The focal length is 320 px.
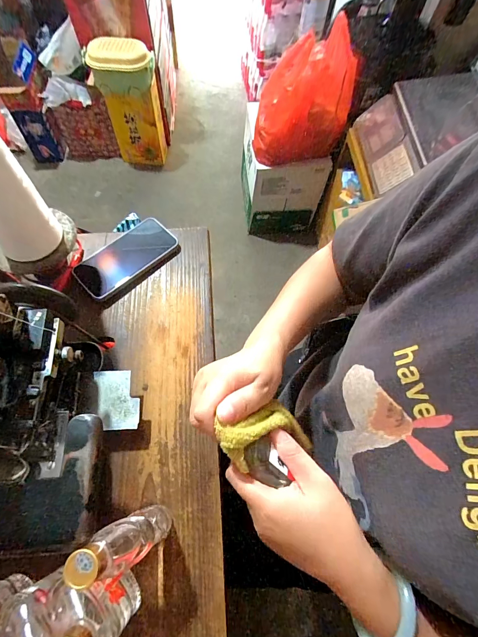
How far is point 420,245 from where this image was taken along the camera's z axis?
0.937 ft

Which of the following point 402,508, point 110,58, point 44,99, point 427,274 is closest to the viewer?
point 402,508

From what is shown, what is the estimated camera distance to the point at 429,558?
222mm

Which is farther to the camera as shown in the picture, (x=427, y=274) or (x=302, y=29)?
(x=302, y=29)

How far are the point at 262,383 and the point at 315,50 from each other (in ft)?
3.77

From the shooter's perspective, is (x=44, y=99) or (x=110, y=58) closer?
(x=110, y=58)

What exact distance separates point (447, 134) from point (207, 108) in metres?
1.24

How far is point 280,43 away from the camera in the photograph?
61.90 inches

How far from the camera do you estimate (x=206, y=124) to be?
1.88 m

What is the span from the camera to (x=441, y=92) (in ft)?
3.45

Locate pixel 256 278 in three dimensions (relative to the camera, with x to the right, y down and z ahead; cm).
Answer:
(7.1, -16.8, 144.5)

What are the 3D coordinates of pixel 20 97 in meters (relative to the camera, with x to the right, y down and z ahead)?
(-0.937, -0.933, 1.364)

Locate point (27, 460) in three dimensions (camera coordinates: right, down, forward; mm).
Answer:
(-180, 121, 246)

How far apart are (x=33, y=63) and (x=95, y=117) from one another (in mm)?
276

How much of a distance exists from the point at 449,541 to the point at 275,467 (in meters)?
0.13

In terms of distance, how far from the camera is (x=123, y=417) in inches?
13.57

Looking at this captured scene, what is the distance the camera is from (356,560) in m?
0.24

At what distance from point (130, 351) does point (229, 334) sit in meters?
0.86

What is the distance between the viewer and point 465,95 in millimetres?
1249

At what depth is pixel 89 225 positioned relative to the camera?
1.52 m

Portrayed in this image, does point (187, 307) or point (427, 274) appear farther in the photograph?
point (187, 307)

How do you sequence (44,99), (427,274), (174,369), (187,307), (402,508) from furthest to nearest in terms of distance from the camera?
(44,99)
(187,307)
(174,369)
(427,274)
(402,508)

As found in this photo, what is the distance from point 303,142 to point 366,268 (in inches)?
37.90
